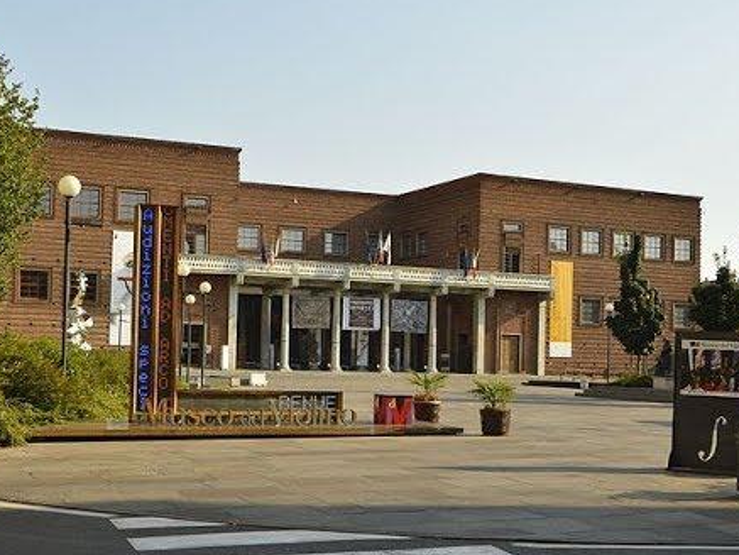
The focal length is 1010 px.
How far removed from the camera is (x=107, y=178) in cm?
5720

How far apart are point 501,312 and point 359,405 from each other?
113 ft

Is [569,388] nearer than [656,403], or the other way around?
[656,403]

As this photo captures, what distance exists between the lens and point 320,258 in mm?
69205

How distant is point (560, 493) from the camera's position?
13.7 meters

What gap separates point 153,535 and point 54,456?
6.74m

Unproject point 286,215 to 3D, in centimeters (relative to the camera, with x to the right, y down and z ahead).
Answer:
(-558, -414, 6784)

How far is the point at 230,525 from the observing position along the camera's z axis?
421 inches

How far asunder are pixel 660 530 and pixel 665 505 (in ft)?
6.33

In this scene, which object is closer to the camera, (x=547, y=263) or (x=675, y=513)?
(x=675, y=513)

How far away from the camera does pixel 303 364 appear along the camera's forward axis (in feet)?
207

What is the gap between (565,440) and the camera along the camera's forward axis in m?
21.6

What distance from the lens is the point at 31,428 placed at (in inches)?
715

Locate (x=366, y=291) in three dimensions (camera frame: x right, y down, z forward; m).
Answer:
(-0.22, 0.91, 63.80)

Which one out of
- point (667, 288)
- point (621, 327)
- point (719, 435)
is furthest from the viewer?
point (667, 288)

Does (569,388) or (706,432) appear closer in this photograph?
(706,432)

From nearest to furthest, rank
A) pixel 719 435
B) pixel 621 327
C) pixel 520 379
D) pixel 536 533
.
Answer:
pixel 536 533 → pixel 719 435 → pixel 621 327 → pixel 520 379

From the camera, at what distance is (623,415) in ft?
104

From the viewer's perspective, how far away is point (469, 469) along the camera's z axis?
15.9 metres

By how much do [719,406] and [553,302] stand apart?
2038 inches

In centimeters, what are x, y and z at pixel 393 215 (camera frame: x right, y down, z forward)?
(170, -446, 7340)

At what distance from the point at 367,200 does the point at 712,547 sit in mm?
62398

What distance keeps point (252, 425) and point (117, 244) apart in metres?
38.2
